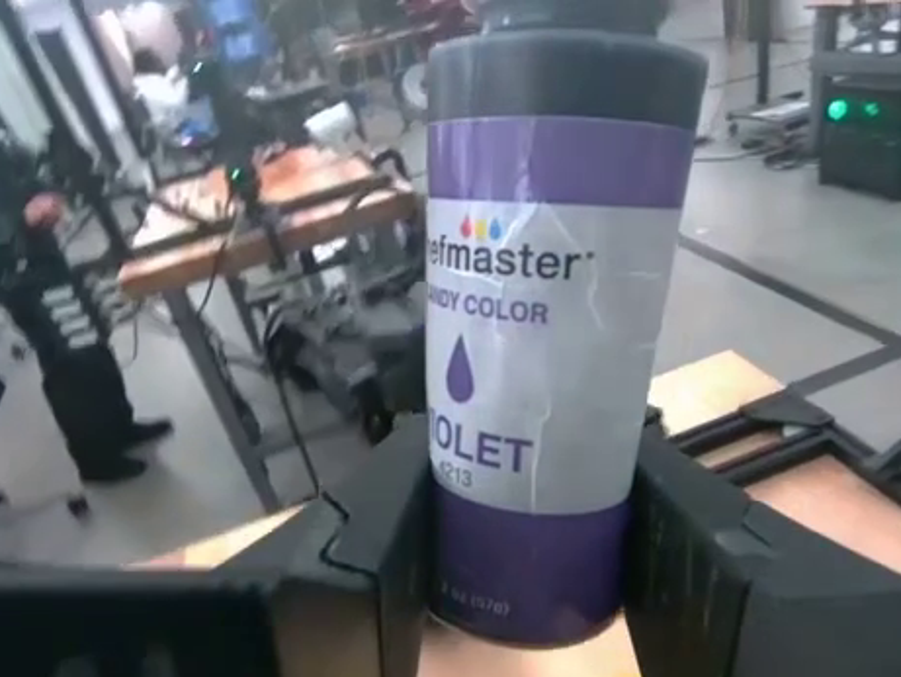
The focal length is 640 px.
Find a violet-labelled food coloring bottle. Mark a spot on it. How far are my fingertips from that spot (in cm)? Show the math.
Where the fingertips would meet: pixel (518, 457), depth: about 10.9 cm
Violet-labelled food coloring bottle: pixel (546, 335), depth: about 7.4 cm
Ahead = object depth - fingertip depth = 7.4 - 10.9 = -3.5 cm
Right of the fingertips: about 0.0 cm
Down from the fingertips: about -2.0 cm
Straight-line distance = sqrt(ahead^2 + right^2 + down^2) = sqrt((-3.5)^2 + 0.0^2 + (-2.0)^2) = 4.0 cm
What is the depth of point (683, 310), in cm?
256.6
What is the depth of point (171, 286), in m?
1.63
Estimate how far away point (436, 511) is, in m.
0.09
